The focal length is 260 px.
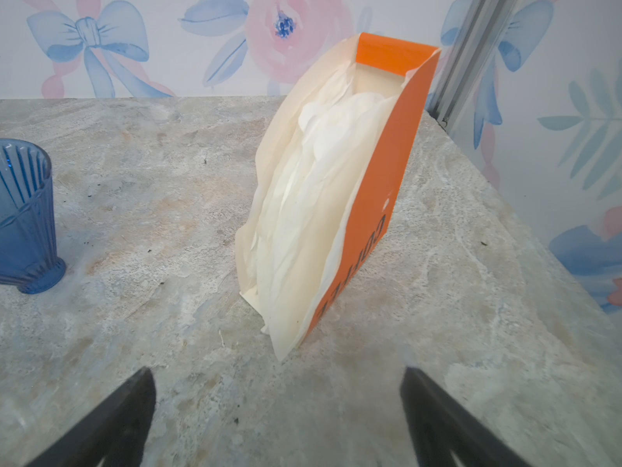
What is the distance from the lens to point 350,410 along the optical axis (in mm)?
154

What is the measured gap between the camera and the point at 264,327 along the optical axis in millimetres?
173

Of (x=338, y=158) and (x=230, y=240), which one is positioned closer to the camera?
(x=338, y=158)

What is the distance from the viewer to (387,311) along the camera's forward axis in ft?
0.644

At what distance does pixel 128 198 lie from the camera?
0.234m

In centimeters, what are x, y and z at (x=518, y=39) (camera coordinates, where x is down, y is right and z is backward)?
(-21.6, 24.5, -34.6)

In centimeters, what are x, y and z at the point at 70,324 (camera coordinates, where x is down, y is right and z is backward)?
(5.8, -16.3, -15.8)

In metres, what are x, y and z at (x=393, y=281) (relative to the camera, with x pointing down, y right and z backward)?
(0.035, 0.063, -0.213)

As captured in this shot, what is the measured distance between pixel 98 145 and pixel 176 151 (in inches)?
3.71

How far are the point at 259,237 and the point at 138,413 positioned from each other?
8.8 cm

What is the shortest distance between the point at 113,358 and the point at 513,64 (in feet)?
1.634

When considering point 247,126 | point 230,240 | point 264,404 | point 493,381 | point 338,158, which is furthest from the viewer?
point 247,126

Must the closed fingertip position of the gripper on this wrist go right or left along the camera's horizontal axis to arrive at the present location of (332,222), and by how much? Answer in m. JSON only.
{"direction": "right", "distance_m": 0.022}

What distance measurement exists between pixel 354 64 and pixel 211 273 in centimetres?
16.5

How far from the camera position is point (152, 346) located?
0.158m

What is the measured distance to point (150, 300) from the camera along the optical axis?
6.95 inches

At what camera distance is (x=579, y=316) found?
0.215 m

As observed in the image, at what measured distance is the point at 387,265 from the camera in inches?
8.75

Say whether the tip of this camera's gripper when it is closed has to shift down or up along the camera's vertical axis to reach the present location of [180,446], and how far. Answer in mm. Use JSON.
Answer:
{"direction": "down", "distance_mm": 55}

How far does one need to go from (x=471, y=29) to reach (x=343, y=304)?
0.397m

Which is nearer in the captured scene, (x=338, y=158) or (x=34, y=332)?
(x=338, y=158)

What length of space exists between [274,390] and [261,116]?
1.038 ft

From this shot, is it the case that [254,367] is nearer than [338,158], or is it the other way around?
[338,158]

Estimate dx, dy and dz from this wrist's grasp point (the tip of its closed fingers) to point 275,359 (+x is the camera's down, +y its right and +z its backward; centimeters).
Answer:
(2.5, -1.0, -7.1)

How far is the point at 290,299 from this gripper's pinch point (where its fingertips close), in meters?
0.050

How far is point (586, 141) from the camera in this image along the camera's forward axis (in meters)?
0.286

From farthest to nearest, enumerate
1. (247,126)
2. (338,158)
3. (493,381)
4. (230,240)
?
(247,126) → (230,240) → (493,381) → (338,158)
